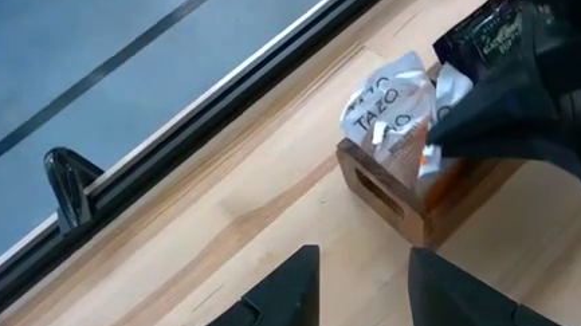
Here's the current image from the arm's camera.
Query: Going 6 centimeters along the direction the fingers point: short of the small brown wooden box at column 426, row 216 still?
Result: Yes.
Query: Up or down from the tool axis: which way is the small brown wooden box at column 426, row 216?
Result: Down.
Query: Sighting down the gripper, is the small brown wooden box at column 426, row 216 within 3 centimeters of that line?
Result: No.
